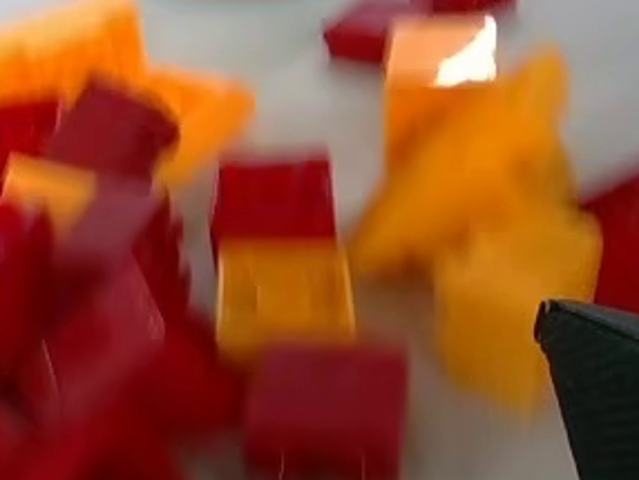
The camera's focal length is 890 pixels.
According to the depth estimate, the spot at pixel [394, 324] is 21.4 centimetres from the camera.
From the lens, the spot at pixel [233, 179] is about 23.6 centimetres away.
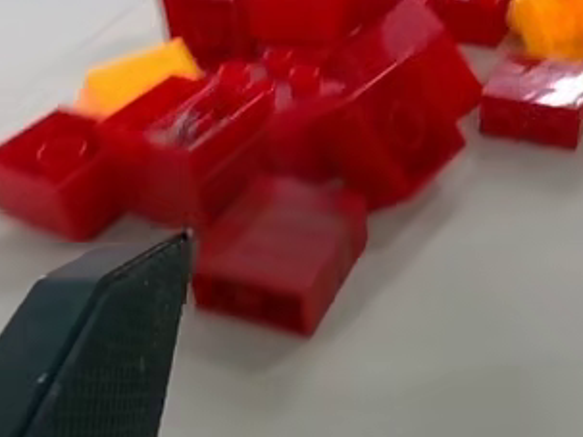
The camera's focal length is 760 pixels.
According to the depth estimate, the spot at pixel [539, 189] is 21.0 centimetres from the camera.
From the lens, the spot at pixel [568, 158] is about 21.9 centimetres away.
